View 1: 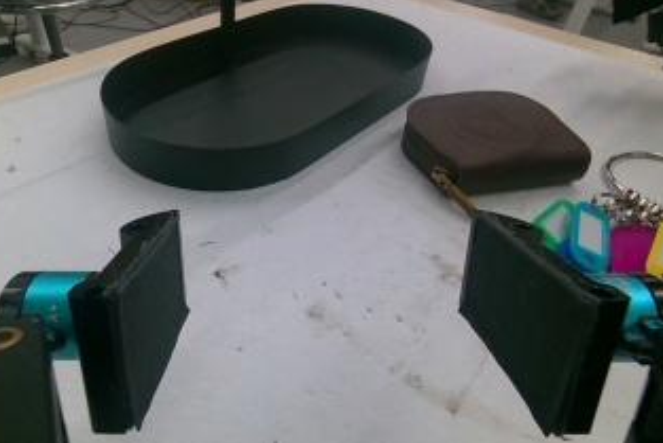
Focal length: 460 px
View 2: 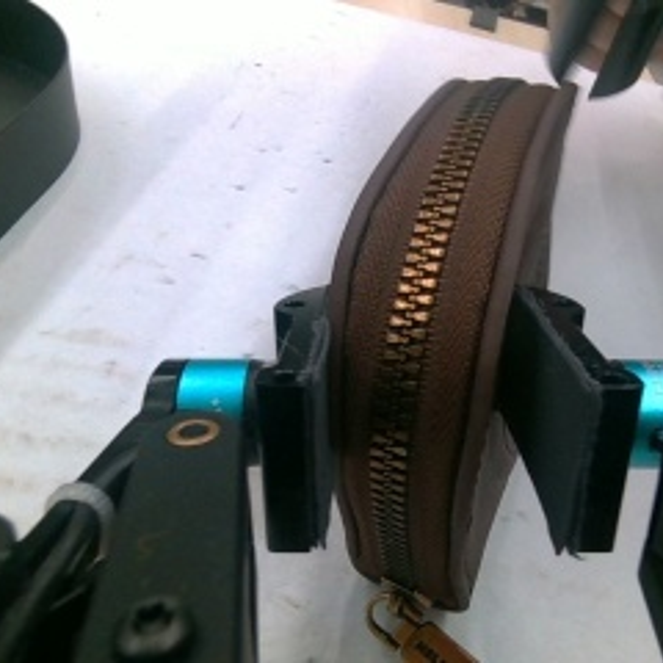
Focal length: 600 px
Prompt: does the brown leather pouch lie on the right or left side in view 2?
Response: right

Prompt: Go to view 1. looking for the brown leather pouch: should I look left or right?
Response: right

